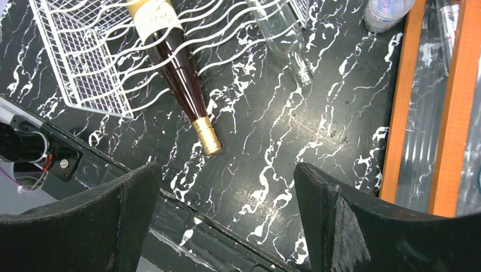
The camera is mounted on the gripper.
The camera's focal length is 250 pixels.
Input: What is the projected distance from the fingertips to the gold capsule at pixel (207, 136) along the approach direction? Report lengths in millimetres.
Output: about 184 millimetres
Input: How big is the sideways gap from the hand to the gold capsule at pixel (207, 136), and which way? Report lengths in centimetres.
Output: 4.6 centimetres to the left
